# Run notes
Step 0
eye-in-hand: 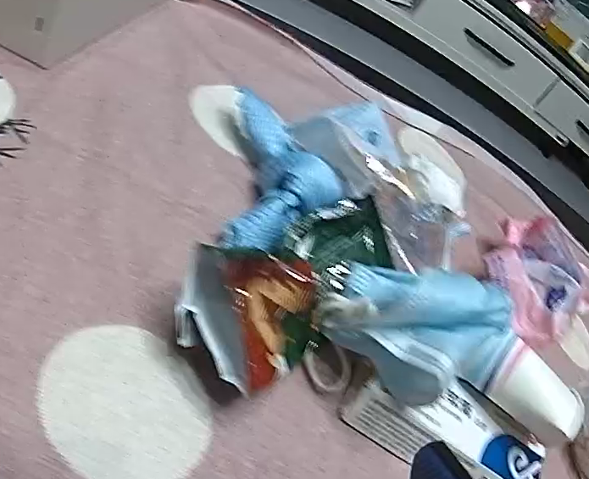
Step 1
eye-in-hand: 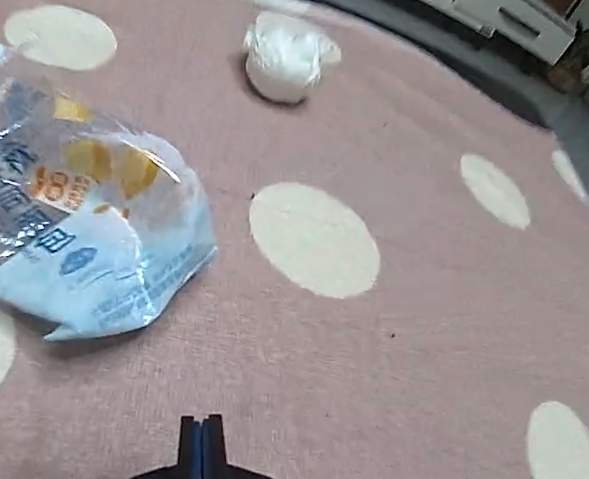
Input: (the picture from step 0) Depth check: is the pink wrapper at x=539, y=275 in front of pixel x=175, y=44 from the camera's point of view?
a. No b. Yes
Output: b.
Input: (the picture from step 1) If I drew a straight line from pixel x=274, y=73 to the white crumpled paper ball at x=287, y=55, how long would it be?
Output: 0.015 metres.
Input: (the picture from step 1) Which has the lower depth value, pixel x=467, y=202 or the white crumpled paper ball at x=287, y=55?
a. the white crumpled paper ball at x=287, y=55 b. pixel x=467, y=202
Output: a.
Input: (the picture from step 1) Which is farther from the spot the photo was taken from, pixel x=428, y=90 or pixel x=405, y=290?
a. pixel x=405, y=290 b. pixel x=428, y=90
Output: b.
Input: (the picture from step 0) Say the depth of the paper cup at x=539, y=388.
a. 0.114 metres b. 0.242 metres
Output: b.
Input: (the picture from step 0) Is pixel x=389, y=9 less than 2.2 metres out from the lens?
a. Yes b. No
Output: a.
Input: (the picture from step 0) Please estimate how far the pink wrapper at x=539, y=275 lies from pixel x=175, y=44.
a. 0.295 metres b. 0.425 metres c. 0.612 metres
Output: a.
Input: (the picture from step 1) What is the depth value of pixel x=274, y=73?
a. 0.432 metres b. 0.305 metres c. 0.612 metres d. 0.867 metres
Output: b.
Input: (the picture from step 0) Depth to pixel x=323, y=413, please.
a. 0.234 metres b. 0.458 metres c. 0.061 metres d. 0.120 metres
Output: a.
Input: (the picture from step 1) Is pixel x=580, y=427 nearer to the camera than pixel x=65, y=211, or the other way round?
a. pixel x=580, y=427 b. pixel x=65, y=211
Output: b.
